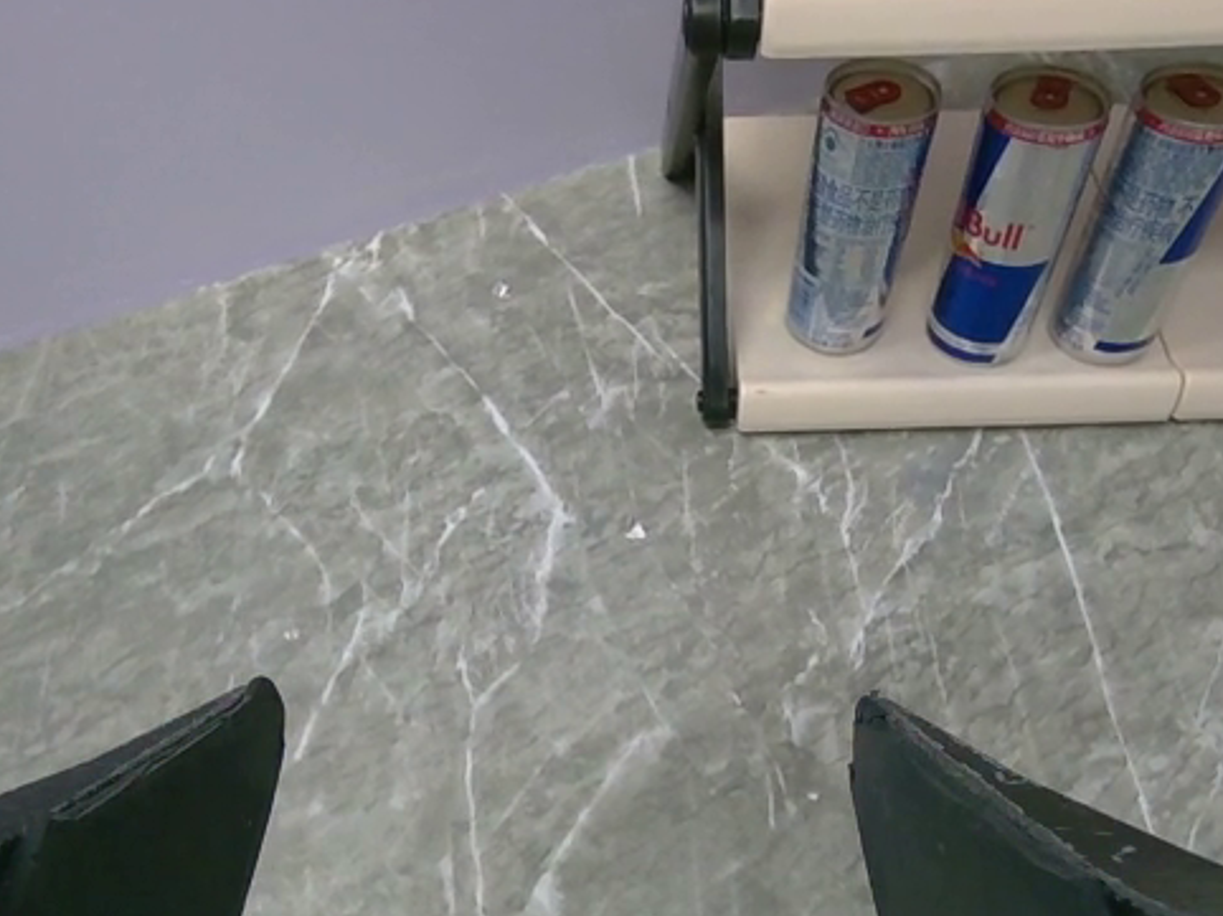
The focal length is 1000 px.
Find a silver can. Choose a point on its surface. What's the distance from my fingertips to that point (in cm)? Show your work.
Where the fingertips would meet: pixel (563, 716), depth ≈ 14.9 cm
Silver can: pixel (879, 107), depth ≈ 42.7 cm
Ahead = object depth − fingertip depth = 42.7 − 14.9 = 27.8 cm
Right of the fingertips ≈ 12.5 cm
Down from the fingertips ≈ -23.0 cm
Straight-line distance = √(ahead² + right² + down²) = √(27.8² + 12.5² + (-23.0)²) = 38.2 cm
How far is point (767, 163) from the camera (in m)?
0.62
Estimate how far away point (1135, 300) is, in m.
0.48
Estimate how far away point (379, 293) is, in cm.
60.8
